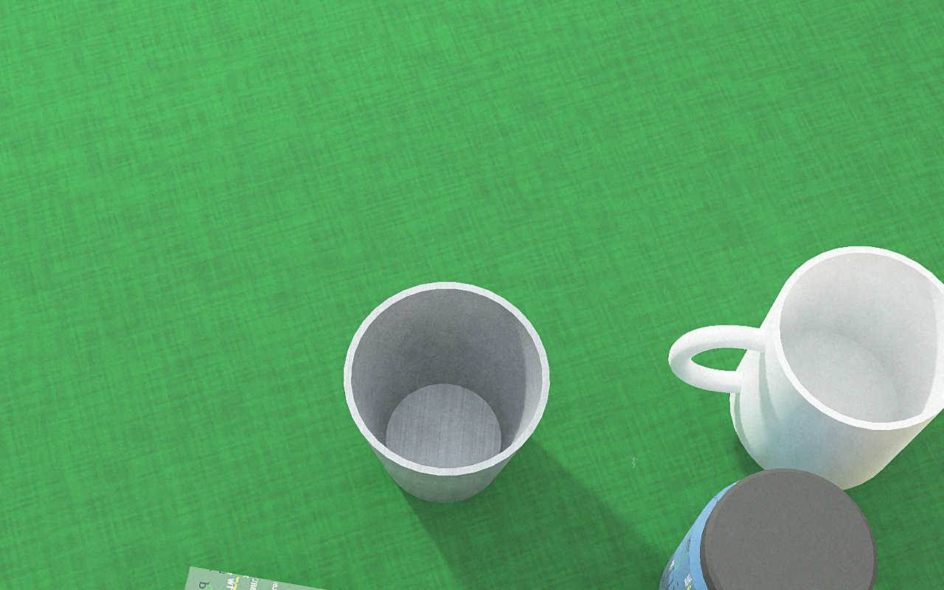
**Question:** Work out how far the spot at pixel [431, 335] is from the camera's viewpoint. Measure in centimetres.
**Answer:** 65.8 cm

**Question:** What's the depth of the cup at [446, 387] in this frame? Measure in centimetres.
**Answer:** 69.7 cm

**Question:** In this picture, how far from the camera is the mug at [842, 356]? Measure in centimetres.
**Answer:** 71.0 cm

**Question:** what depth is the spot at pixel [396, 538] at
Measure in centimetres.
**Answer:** 67.1 cm

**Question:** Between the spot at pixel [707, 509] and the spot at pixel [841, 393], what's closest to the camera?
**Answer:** The spot at pixel [707, 509]

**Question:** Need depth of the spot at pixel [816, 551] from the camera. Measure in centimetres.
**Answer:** 56.5 cm

